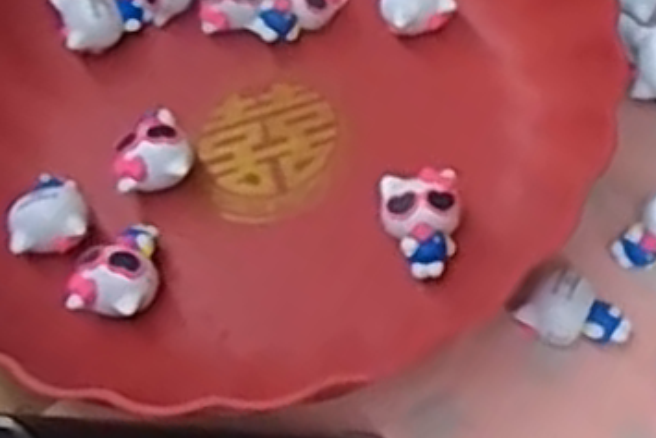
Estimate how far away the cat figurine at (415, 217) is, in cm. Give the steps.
Endpoints: (424, 169), (423, 280)
Actual span: about 3.7 cm
Apparent span = sqrt((424 - 423)^2 + (280 - 169)^2) = 111 px
Focal length: about 1240 px
Depth = focal length * actual span / apparent span = 1240 * 3.7 / 111 = 41.3 cm
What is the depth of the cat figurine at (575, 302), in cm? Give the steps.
Endpoints: (531, 277), (624, 343)
Actual span: about 3.7 cm
Apparent span = sqrt((624 - 531)^2 + (343 - 277)^2) = 114 px
Depth = focal length * actual span / apparent span = 1240 * 3.7 / 114 = 40.2 cm
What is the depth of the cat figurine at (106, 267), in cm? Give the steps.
Endpoints: (67, 280), (160, 280)
Actual span: about 3.1 cm
Apparent span = 160 - 67 = 93 px
Depth = focal length * actual span / apparent span = 1240 * 3.1 / 93 = 41.3 cm
